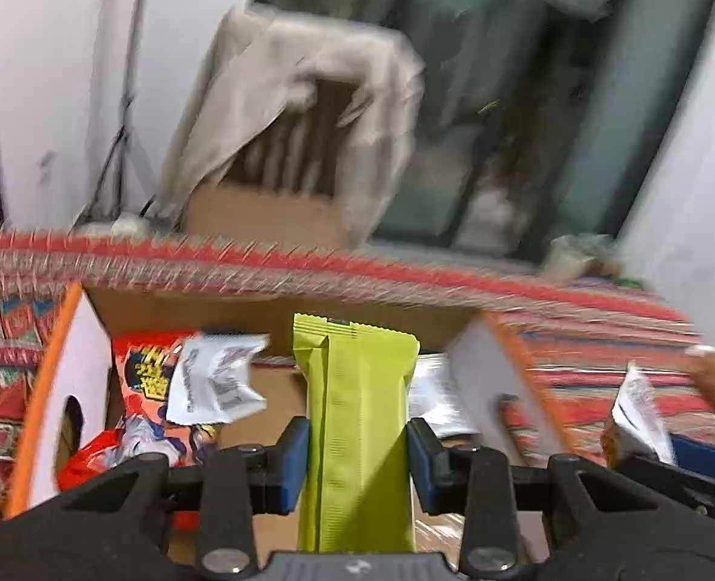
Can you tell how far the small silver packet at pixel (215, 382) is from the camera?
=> 0.268 m.
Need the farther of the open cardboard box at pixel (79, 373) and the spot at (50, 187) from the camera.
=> The spot at (50, 187).
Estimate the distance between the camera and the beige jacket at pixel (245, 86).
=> 0.932 m.
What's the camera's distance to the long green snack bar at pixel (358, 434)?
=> 0.130 m.
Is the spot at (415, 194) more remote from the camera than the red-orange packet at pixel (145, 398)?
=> Yep.
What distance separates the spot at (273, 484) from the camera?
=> 0.092 m.
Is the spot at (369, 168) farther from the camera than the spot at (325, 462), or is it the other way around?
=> The spot at (369, 168).
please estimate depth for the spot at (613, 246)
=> 2.249 m.
